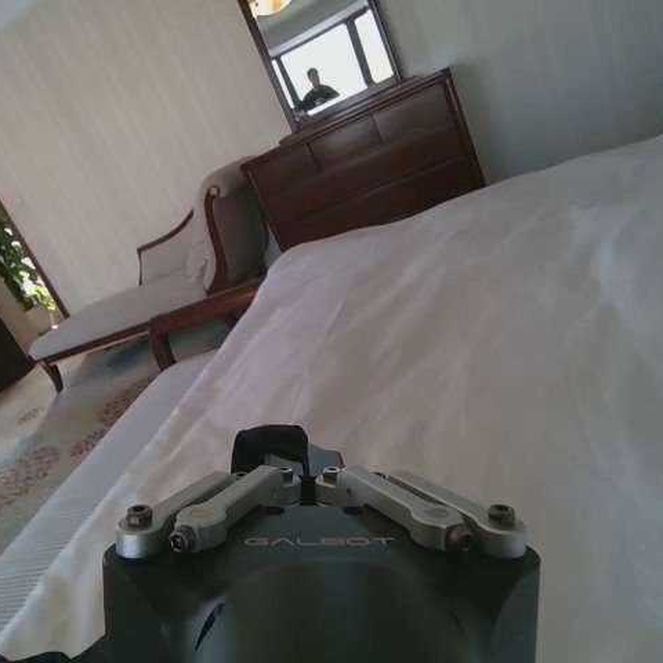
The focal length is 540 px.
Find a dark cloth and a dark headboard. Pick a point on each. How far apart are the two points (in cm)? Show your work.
Dark cloth: at (318, 95), depth ~ 311.2 cm
Dark headboard: at (388, 159), depth ~ 274.5 cm
Gap in the image plane ~ 58.7 cm
Depth gap = 311.2 - 274.5 = 36.7 cm
Straight-line distance = sqrt(gap in the image plane**2 + depth gap**2) = sqrt(58.7**2 + 36.7**2) = 69.2 cm
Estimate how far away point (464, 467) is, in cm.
48.4
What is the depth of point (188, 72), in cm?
326.9
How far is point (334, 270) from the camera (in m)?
1.18
